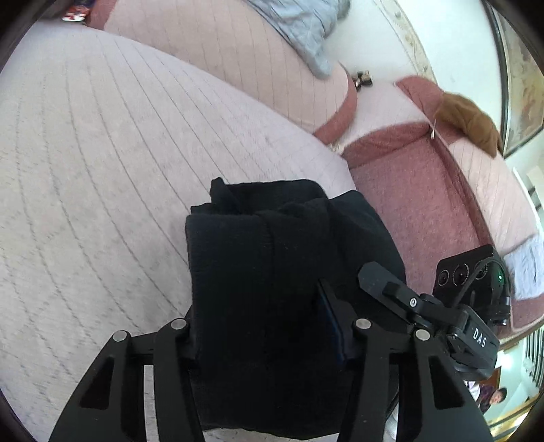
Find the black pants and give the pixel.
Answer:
[255, 239]

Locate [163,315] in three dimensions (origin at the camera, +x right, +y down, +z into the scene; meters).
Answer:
(-0.081, 0.066, 0.132)

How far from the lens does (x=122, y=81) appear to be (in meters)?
0.168

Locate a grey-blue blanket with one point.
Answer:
(305, 27)

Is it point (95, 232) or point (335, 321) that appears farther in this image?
point (95, 232)

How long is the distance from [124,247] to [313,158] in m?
0.419

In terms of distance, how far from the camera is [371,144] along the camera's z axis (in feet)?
1.991

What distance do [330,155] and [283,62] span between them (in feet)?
0.974

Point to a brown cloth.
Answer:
(469, 119)

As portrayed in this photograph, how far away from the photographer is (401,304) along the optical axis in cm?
10.6

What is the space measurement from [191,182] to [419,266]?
0.600m

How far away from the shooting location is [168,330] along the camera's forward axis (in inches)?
2.78

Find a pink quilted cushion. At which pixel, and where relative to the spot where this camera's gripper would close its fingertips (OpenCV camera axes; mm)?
(238, 50), offset (-68, -412, 188)

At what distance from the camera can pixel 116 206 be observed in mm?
135

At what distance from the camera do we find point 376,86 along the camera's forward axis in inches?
23.79

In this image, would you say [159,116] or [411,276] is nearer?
[159,116]

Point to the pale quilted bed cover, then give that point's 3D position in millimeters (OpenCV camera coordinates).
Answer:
(101, 170), at (-147, -50, 132)

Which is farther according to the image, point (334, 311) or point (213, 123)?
point (213, 123)

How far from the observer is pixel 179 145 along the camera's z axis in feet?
0.668

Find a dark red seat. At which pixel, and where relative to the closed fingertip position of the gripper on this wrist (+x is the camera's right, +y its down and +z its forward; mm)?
(408,191), offset (444, -153, 433)

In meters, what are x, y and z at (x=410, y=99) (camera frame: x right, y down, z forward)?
(0.532, -0.492, 0.552)

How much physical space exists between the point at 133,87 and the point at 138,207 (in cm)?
18.1

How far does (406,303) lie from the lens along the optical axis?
0.104 m
